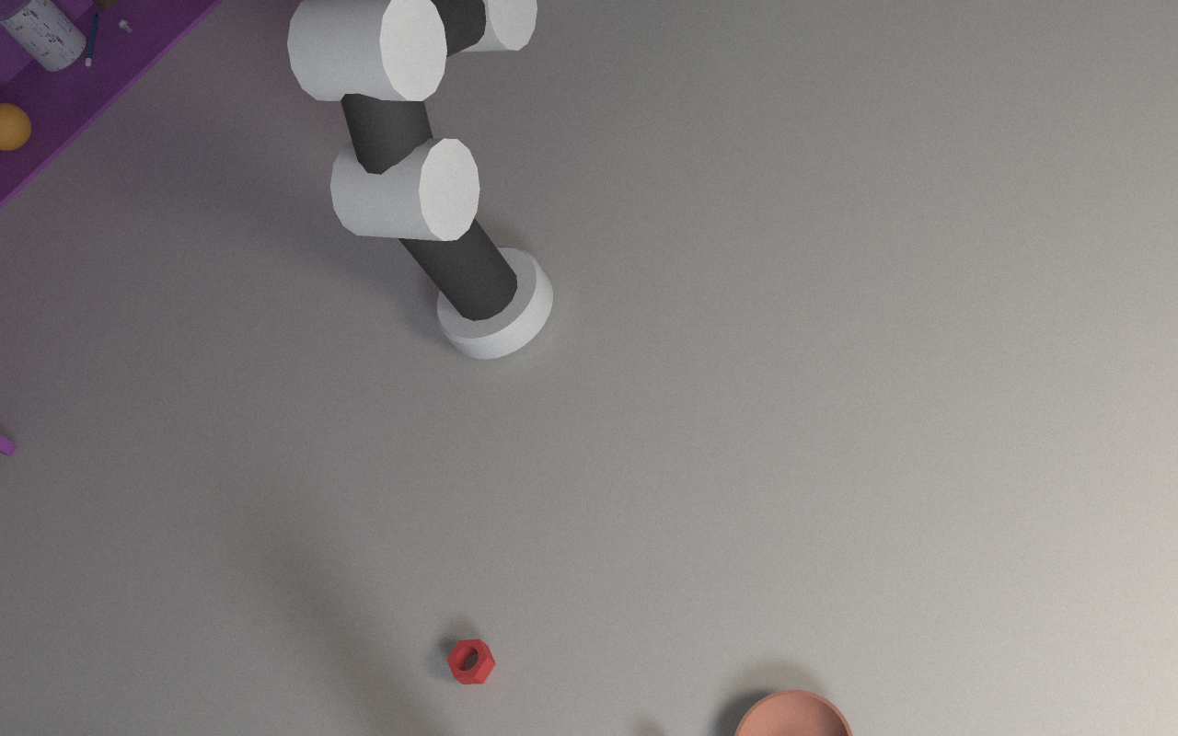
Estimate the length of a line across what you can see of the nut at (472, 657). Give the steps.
Real size: about 3.6 cm
Opposite edges: (458, 681), (483, 642)
Size in the image = sqrt((483 - 458)^2 + (681 - 642)^2) = 46 px
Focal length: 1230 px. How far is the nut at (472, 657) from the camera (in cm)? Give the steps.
Distance from the camera = focal length * real size / size in the image = 1230 * 3.6 / 46 = 96.3 cm
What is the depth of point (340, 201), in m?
1.05
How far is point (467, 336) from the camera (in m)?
1.17
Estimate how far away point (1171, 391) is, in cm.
91.8
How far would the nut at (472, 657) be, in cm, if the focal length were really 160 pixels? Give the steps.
Distance from the camera = focal length * real size / size in the image = 160 * 3.6 / 46 = 12.5 cm
